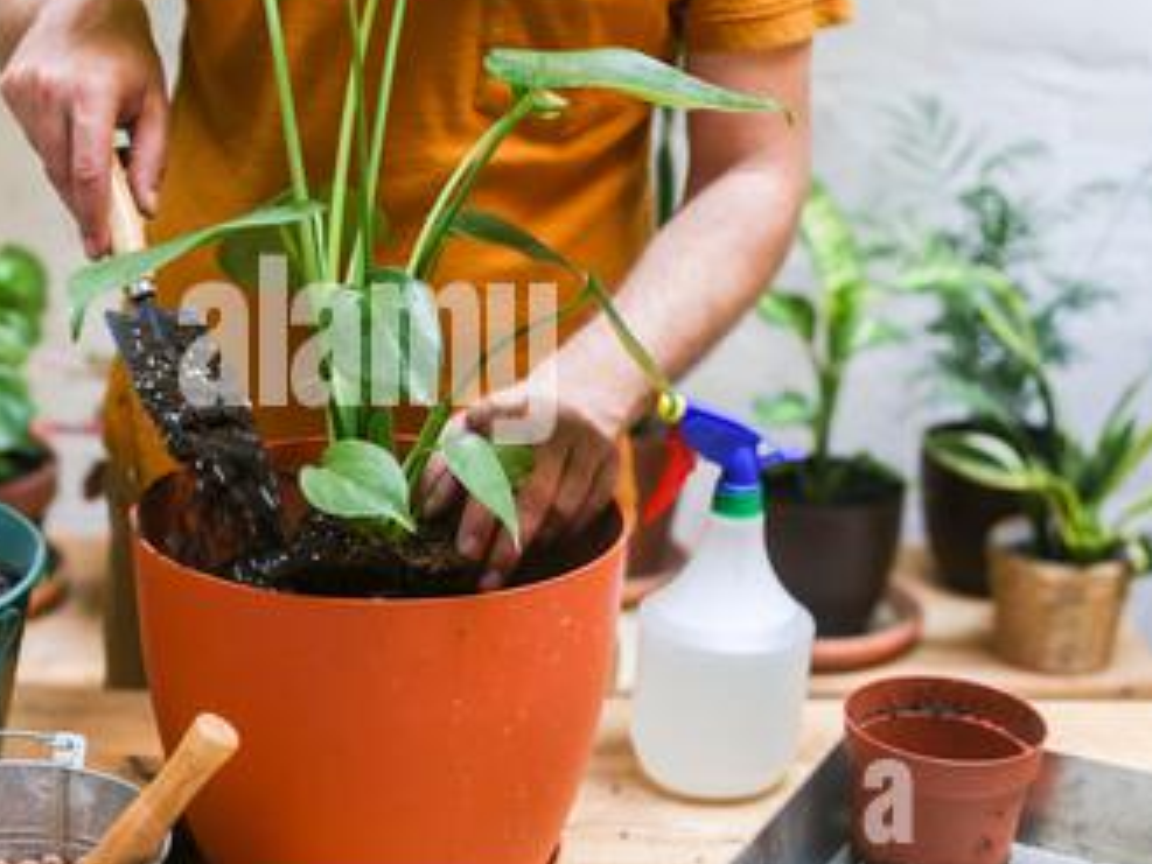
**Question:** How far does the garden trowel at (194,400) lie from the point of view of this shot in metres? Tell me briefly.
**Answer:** Estimated at 1.38 metres.

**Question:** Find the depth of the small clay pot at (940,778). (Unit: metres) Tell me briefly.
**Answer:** About 1.47 metres from the camera.

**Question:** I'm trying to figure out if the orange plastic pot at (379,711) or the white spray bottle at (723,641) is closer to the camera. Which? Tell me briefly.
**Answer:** The orange plastic pot is in front.

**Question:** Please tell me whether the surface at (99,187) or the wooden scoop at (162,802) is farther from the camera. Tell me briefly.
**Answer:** The surface at (99,187) is more distant.

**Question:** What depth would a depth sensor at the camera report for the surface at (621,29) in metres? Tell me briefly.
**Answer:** The camera is 1.70 metres from the surface at (621,29).

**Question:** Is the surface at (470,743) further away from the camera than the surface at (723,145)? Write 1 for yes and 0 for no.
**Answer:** 0

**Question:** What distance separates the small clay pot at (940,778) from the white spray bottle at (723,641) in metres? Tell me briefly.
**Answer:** About 0.16 metres.

